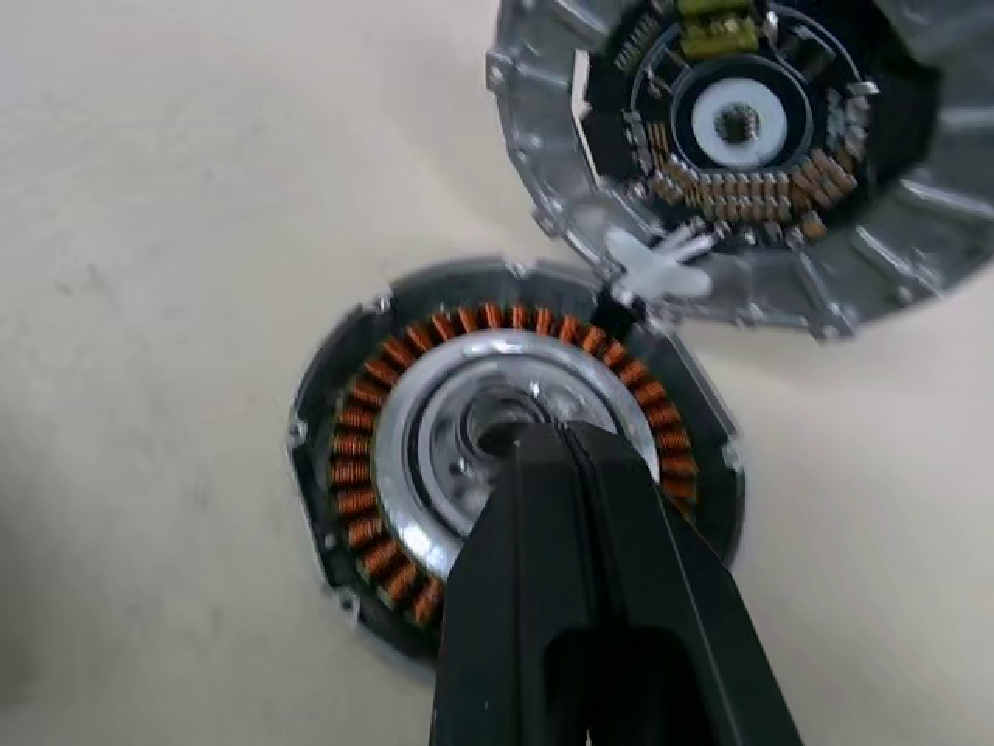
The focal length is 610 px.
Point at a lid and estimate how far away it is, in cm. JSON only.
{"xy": [750, 162], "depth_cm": 11.5}
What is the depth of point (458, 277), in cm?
14.6
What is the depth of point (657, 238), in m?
0.132
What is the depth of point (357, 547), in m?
0.114
